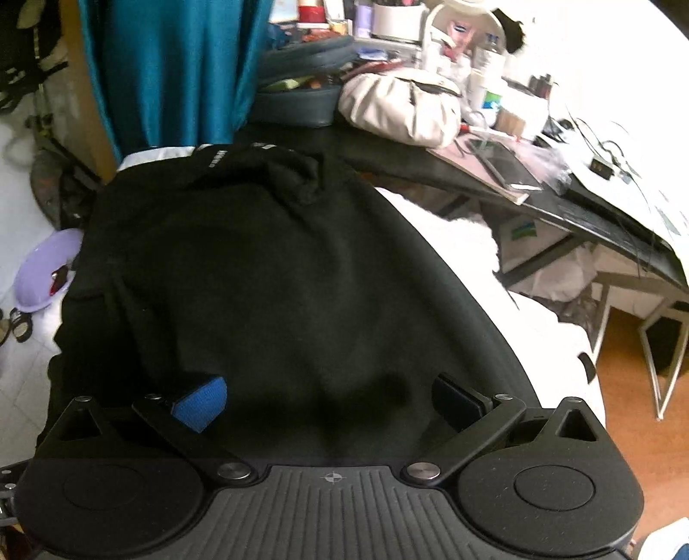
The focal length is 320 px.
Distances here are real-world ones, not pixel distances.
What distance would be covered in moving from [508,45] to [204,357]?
2.959 feet

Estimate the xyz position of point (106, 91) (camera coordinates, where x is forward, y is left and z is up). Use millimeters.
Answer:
(311, 324, 296)

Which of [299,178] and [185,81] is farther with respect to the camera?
[185,81]

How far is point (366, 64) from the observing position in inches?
19.40

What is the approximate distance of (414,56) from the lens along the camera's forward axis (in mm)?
584

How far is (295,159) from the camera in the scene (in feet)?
0.753

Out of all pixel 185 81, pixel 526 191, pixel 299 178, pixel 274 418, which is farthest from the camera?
pixel 526 191

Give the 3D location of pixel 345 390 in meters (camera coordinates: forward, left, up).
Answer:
(0.159, -0.007, -0.047)

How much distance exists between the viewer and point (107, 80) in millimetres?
293

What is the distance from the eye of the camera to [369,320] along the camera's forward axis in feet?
0.574

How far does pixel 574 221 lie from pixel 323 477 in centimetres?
60.8

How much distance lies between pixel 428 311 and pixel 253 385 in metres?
0.103

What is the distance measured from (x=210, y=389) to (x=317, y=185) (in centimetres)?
15.9

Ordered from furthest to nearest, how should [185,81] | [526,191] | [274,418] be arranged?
[526,191]
[185,81]
[274,418]

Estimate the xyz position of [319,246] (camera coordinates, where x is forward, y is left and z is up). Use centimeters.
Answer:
(19.2, 0.7, 3.0)

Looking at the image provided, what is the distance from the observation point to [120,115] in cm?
35.3

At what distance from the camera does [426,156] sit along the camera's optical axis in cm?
49.8

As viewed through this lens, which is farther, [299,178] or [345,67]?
[345,67]

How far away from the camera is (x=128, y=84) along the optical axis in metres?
0.310

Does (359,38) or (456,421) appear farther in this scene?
(359,38)

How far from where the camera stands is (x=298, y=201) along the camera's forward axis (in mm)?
209

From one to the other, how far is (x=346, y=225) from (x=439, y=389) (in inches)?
4.75

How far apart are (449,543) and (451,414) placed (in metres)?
0.078
